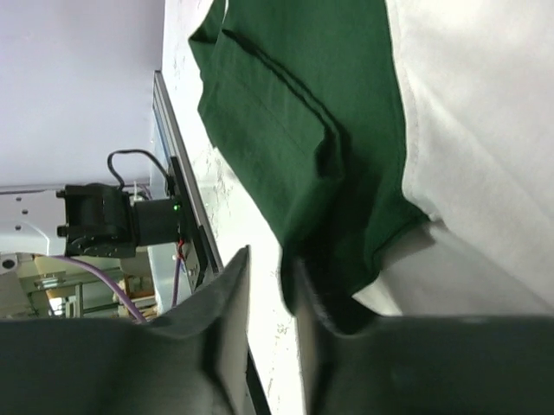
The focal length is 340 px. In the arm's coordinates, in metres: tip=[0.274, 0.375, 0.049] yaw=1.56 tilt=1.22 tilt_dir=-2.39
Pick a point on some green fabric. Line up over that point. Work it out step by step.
Green fabric: at (300, 107)
Spot straight below the gripper: (321, 248)
Offset right in the image ≈ -0.018 m
Offset up in the image ≈ 0.068 m
Image right, in the arm's axes = (cos(yaw), sin(yaw)) = (cos(1.56), sin(1.56)) = (0.011, 1.000)
Image up, in the arm's axes = (-sin(yaw), cos(yaw)) = (-1.000, 0.011)
Move = offset right * image right + offset up * image up = -0.018 * (0.011, 1.000) + 0.068 * (-1.000, 0.011) = (-0.068, -0.017) m
Target = tip + move = (0.274, 0.375) + (-0.068, -0.017) = (0.206, 0.358) m
Distance to move = sqrt((-0.068)^2 + (-0.017)^2) = 0.070 m
Lined up before the move (within 0.02 m)? 0.070 >= 0.02, so no
